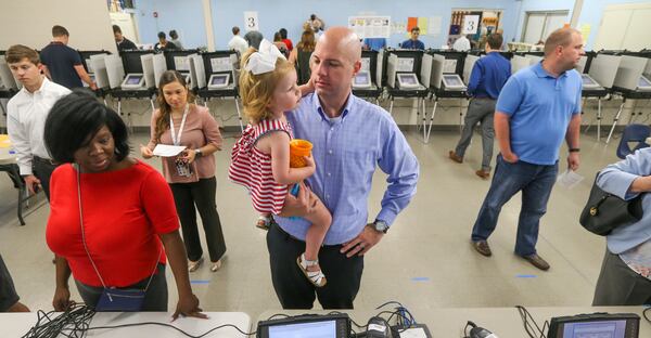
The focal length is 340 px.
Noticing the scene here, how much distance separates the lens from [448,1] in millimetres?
10219

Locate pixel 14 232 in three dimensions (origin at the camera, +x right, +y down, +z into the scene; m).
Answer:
(-2.77, 0.57, 3.03)

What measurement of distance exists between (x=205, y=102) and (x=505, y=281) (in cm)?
484

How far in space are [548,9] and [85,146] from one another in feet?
39.7

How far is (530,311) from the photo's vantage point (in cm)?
124

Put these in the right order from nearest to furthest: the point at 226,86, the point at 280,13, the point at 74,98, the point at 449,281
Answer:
the point at 74,98
the point at 449,281
the point at 226,86
the point at 280,13

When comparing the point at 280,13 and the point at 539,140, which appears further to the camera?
the point at 280,13

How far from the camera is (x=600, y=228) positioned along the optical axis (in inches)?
55.6

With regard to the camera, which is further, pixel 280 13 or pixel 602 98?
pixel 280 13

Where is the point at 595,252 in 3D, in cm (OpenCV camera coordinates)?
(218, 68, 275)

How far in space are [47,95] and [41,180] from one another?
0.66 meters

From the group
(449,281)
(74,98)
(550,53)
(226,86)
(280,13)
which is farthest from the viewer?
(280,13)

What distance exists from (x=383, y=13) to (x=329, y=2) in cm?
166

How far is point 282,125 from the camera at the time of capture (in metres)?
1.13

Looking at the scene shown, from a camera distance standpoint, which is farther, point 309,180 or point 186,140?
point 186,140

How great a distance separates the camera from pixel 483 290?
234 centimetres

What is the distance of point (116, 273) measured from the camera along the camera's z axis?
1.23m

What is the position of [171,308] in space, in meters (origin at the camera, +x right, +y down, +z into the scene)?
(-0.97, 0.88, 2.14)

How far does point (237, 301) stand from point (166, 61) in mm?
4505

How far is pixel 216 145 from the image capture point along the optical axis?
7.11 ft

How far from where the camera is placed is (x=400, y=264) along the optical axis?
2.61m

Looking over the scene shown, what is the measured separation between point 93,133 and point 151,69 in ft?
15.7

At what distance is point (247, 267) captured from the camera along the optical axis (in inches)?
101
